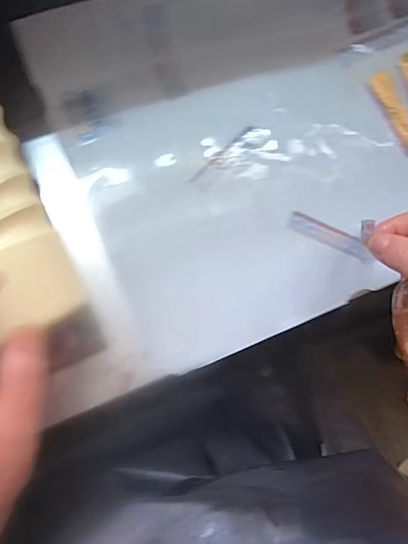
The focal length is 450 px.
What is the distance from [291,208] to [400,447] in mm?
759

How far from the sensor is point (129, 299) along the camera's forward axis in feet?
1.292

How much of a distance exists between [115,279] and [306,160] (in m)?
0.210

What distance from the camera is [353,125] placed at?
0.466 m

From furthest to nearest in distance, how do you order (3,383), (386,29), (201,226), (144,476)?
(386,29) → (201,226) → (144,476) → (3,383)

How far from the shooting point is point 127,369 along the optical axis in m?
0.376

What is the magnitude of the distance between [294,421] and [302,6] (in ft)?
1.321

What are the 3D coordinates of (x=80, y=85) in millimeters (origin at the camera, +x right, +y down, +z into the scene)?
(-110, -160, 416)

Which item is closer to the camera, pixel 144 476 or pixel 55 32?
pixel 144 476

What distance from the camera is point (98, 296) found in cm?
38.5

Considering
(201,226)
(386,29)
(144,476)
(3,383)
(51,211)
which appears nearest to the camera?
(3,383)

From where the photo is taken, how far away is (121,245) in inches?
15.74

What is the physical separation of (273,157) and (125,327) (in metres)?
0.206

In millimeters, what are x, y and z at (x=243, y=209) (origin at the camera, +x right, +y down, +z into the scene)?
(35, -54, 428)

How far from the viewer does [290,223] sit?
431mm

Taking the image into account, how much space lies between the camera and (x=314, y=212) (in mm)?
437

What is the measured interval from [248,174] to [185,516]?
30.9 centimetres

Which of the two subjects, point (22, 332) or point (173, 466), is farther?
point (173, 466)

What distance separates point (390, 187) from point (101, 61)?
0.949ft

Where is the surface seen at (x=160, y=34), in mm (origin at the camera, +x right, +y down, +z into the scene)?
(-39, -201, 420)

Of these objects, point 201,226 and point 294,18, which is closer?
point 201,226

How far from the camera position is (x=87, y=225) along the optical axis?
39.2cm

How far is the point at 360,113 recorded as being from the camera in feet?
1.542
